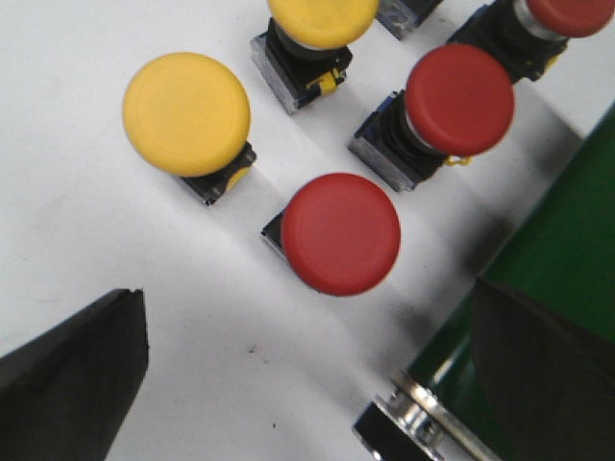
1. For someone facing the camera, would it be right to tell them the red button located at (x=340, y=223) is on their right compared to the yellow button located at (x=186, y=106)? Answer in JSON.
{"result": "no"}
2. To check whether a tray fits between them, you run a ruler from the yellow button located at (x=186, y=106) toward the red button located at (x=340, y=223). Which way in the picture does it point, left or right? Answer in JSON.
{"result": "right"}
